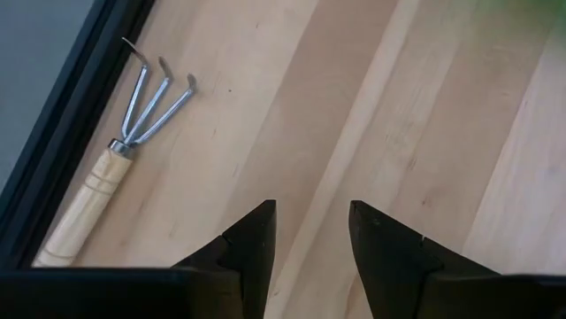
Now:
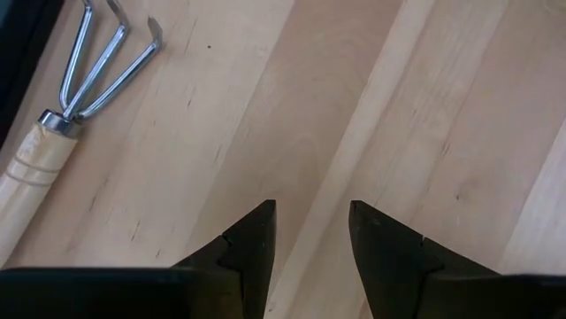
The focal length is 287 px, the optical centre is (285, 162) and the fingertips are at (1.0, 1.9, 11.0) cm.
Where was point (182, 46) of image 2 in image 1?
[210, 91]
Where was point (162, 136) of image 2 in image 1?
[194, 157]
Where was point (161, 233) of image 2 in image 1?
[191, 232]
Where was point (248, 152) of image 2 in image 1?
[259, 169]
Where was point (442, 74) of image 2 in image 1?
[406, 109]
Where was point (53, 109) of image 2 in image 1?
[117, 138]
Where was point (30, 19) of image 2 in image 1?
[106, 75]
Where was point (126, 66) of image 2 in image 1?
[169, 106]
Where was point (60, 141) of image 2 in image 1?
[121, 161]
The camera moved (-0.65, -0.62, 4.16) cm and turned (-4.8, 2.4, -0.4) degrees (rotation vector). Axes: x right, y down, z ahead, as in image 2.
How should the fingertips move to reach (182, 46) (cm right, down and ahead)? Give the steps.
Same point in image 1: (210, 91)
Lens distortion: small
Without the rotation = (210, 91) rotated by (4.8, -2.4, 0.4) degrees = (196, 63)
Parallax in y = 63 − 46 = 17 px
Pixels from centre = 63 − 162 = -99 px
Depth = (focal length × move down − pixels from centre × move ahead) ÷ parallax = (287 × (-0.62) − (-99) × 4.16) ÷ 17 = (-177.94 − (-411.84)) ÷ 17 = 233.9 ÷ 17 = 13.8 cm
Right of the camera = (x − centre x) × depth ÷ focal length = (182 − 285) × 13.8 ÷ 287 = -5.0 cm
Down from the camera = (y − centre y) × depth ÷ focal length = (46 − 162) × 13.8 ÷ 287 = -5.6 cm
Offset = (right, down, depth) − fingertips = (-5.0, -5.6, 13.8) − (1.0, 1.9, 11.0) = (-6.0, -7.5, 2.8) cm
Between the fingers? no
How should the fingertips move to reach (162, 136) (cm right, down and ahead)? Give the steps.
Same point in image 1: (194, 157)
Lens distortion: small
Without the rotation = (194, 157) rotated by (4.8, -2.4, 0.4) degrees = (180, 132)
Parallax in x = 180 − 162 = 18 px
Pixels from centre = 180 − 285 = -105 px
Depth = (focal length × move right − pixels from centre × move ahead) ÷ parallax = (287 × (-0.65) − (-105) × 4.16) ÷ 18 = (-186.55 − (-436.8)) ÷ 18 = 250.25 ÷ 18 = 13.9 cm
Right of the camera = (x − centre x) × depth ÷ focal length = (162 − 285) × 13.9 ÷ 287 = -6.0 cm
Down from the camera = (y − centre y) × depth ÷ focal length = (136 − 162) × 13.9 ÷ 287 = -1.3 cm
Offset = (right, down, depth) − fingertips = (-6.0, -1.3, 13.9) − (1.0, 1.9, 11.0) = (-7.0, -3.2, 2.9) cm
Between the fingers? no
